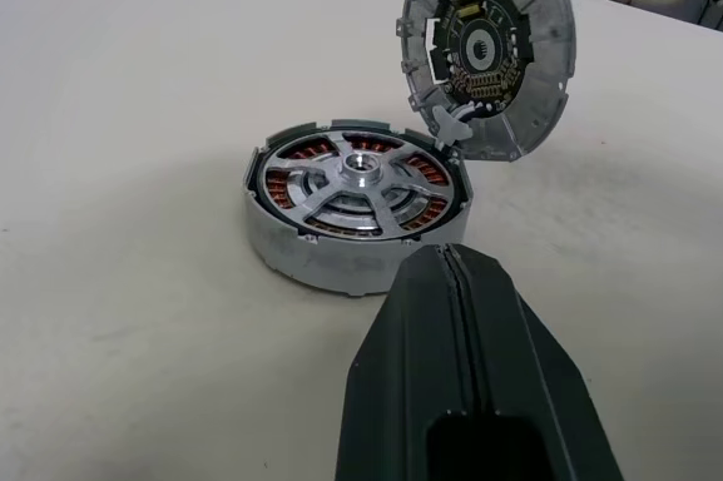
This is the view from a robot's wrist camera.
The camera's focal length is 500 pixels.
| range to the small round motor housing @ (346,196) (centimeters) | 19.2 |
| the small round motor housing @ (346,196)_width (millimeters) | 87 |
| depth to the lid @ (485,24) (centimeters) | 17.3 |
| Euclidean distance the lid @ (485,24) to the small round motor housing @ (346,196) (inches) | 3.2 |
